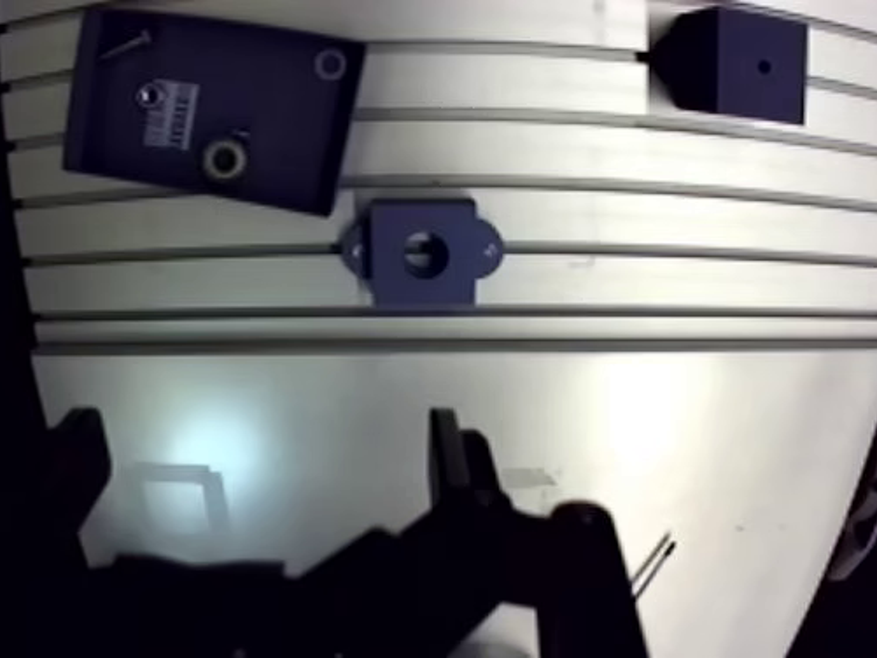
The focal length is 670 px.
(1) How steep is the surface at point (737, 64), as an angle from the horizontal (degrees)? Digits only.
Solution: 2
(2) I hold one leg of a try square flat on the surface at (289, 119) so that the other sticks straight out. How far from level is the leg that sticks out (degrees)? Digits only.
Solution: 87
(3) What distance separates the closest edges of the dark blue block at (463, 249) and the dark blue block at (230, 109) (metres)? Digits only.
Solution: 0.023
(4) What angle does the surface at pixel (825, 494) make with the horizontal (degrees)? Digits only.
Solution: 0
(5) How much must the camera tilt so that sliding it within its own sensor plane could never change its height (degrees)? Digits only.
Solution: 18
